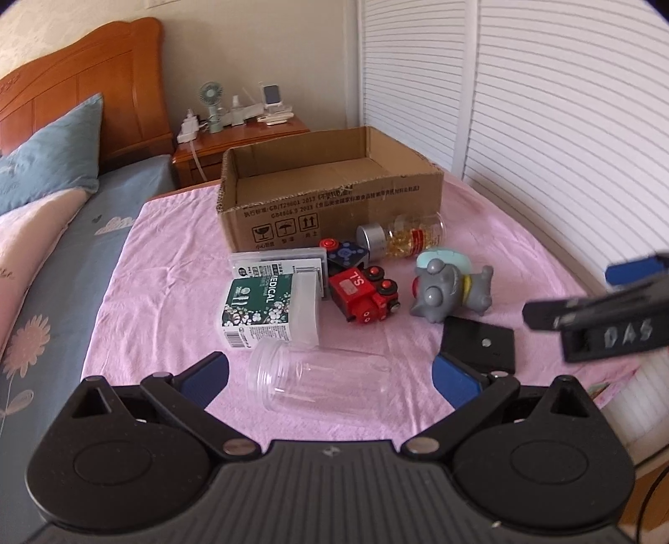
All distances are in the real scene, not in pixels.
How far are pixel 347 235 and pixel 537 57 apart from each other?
1.716 ft

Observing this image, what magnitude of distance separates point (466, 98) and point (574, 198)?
36.9 centimetres

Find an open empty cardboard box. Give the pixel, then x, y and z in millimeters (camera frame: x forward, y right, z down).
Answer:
(335, 197), at (307, 5, -85)

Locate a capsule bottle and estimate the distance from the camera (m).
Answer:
(402, 239), 0.315 m

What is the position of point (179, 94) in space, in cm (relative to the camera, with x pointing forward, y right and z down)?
(101.5, -62.8, -77.7)

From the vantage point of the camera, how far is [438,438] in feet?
0.20

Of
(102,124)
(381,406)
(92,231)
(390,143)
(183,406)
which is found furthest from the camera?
(102,124)

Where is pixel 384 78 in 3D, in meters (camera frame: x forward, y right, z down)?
(1.016, 0.209, -0.789)

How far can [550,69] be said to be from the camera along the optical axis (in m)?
0.36

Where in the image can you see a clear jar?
(318, 379)

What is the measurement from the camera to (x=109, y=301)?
307 mm

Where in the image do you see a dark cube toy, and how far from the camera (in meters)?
(346, 253), 0.305 meters

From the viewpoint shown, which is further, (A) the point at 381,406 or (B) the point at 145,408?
(A) the point at 381,406

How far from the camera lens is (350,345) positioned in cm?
25.7

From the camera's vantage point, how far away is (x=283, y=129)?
3.221ft

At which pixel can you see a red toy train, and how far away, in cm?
(363, 296), 26.3 cm

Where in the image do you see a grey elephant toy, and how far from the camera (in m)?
(448, 289), 0.249 m

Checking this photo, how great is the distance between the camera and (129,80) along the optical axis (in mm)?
792

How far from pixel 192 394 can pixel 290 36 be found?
4.697 feet

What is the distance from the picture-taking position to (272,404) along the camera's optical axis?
0.22m

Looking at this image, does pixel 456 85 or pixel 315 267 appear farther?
pixel 456 85

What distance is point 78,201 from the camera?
692mm

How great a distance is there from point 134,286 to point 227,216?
0.16m
